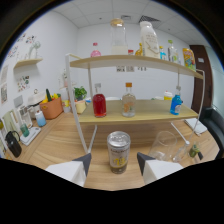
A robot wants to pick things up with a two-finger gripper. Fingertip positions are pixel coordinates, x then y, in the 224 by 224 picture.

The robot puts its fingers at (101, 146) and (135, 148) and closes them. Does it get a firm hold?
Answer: Yes

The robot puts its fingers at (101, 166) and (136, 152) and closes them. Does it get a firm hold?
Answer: No

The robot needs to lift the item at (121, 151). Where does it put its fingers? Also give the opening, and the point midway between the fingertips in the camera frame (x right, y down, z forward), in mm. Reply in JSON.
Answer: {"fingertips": [[104, 146], [133, 146]], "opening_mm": 73, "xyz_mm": [17, 85, 204]}

